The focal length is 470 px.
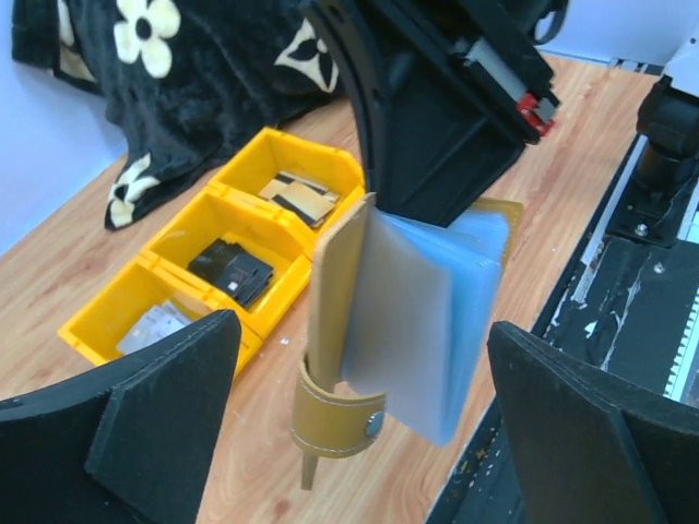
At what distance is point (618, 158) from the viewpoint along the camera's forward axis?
0.60 metres

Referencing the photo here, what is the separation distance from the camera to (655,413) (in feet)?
0.25

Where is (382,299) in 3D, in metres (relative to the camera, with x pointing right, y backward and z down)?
(0.015, -0.208, 0.017)

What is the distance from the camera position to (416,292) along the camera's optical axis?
19.8 cm

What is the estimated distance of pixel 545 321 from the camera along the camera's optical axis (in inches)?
19.40

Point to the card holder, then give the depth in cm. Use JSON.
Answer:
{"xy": [399, 311], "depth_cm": 20.6}

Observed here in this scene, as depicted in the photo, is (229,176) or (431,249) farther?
(229,176)

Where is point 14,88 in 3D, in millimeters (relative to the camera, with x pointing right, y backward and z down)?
(-466, -659, -241)

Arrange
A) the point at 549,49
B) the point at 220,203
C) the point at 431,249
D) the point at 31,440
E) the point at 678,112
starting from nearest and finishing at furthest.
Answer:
the point at 31,440, the point at 431,249, the point at 678,112, the point at 220,203, the point at 549,49

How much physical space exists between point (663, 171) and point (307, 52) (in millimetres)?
480

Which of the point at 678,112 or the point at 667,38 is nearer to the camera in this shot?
the point at 678,112

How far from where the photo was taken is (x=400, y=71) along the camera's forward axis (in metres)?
0.17

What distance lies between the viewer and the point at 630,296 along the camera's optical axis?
0.49 metres

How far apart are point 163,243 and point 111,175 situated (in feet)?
0.96

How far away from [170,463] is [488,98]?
16.0 centimetres

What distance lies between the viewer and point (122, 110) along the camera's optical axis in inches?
28.17

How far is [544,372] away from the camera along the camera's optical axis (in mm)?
105

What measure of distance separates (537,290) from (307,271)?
0.26 meters

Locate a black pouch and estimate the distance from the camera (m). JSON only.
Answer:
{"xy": [233, 271], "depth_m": 0.586}
